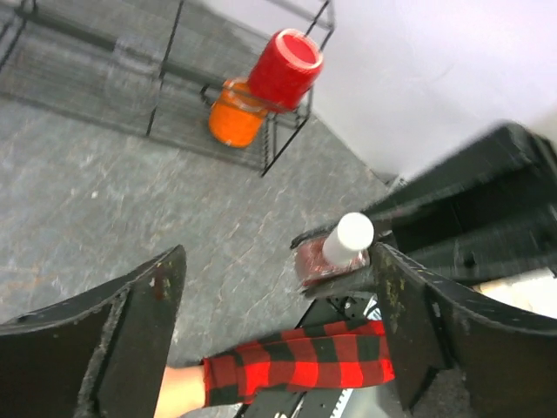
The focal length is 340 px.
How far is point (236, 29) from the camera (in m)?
0.801
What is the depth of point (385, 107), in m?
0.753
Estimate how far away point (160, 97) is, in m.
0.608
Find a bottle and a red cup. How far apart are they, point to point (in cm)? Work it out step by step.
Bottle: pixel (324, 257), depth ≈ 17.1 cm
Red cup: pixel (289, 65), depth ≈ 46.0 cm
Offset in the image plane ≈ 21.9 cm
Depth offset = 46.0 − 17.1 = 28.9 cm
Total distance = √(offset in the image plane² + depth offset²) = √(21.9² + 28.9²) = 36.3 cm
